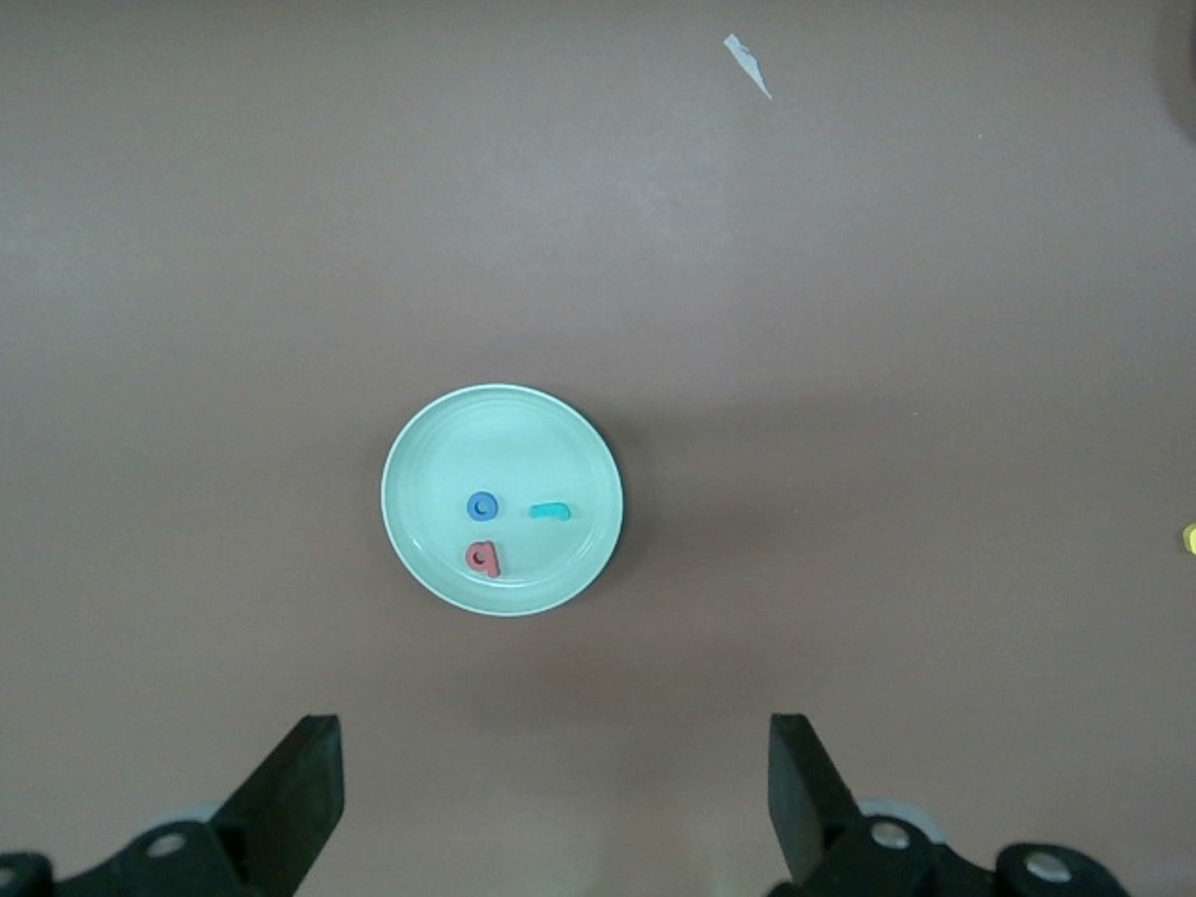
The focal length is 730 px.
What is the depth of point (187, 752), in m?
0.689
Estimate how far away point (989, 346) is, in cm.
57.4
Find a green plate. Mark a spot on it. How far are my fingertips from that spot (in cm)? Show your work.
Where the fingertips would meet: pixel (558, 730), depth ~ 16.4 cm
Green plate: pixel (512, 447), depth ~ 60.2 cm
Forward = object depth - fingertip depth = 60.2 - 16.4 = 43.8 cm
Right of the fingertips ~ -6.5 cm
Down from the fingertips ~ -7.0 cm
Total distance = sqrt(forward**2 + right**2 + down**2) = sqrt(43.8**2 + (-6.5)**2 + (-7.0)**2) = 44.8 cm
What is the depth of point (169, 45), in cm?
54.4
